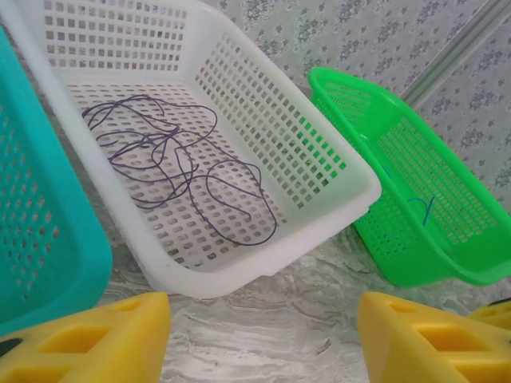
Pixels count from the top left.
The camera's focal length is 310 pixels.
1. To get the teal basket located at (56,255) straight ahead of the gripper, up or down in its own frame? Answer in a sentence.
You'd move down.
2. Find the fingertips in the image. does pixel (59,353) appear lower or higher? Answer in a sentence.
Pixel (59,353) is lower in the image.
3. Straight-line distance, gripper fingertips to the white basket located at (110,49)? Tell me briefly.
About 382 mm straight-line.
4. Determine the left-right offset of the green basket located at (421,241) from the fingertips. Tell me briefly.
165 mm right or so.
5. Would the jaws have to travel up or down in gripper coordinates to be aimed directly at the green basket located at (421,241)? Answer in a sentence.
Move down.
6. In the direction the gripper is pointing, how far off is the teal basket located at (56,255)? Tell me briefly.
62 mm or so.
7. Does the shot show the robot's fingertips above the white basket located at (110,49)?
No.
